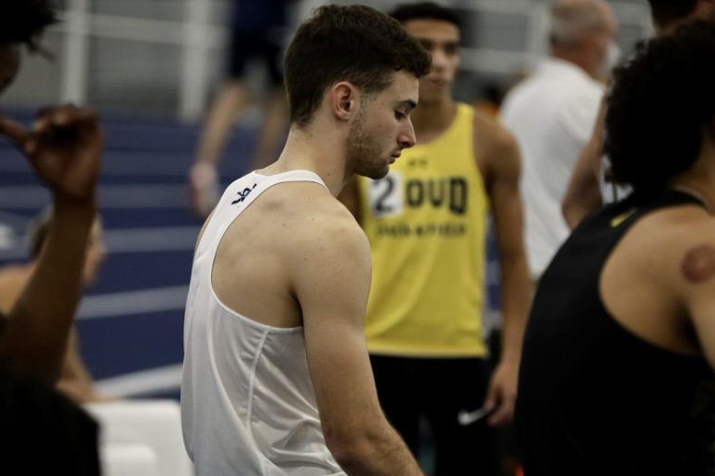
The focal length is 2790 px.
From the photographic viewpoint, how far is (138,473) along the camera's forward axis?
27.7 ft

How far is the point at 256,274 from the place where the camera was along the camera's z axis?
5448 millimetres

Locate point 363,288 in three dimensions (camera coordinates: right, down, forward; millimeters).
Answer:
(12, 98, 5405)

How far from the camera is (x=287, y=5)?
23928 millimetres

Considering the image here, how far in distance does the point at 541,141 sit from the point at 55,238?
624cm

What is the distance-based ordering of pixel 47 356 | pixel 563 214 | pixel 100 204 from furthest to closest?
pixel 100 204, pixel 563 214, pixel 47 356

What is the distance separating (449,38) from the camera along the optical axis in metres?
10.2

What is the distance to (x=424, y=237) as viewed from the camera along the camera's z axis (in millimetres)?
9653

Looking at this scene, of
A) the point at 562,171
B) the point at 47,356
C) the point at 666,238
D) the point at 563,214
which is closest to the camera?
the point at 666,238

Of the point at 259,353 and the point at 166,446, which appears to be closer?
the point at 259,353

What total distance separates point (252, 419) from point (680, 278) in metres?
1.15

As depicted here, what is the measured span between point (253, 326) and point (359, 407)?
0.28m

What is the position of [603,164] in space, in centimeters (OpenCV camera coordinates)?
(69, -21, 783)

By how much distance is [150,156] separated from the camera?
88.0 feet

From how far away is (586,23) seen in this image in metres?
13.3

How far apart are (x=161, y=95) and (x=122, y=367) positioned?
21240 millimetres

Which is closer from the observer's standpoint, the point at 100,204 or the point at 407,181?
the point at 407,181

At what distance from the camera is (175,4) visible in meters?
35.3

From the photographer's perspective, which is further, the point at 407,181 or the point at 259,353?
the point at 407,181

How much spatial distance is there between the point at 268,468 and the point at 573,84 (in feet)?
22.6

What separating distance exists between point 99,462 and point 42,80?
97.3 ft

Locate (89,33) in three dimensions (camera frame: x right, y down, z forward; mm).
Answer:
(-2815, -2151, 29309)

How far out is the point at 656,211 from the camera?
5.02 meters
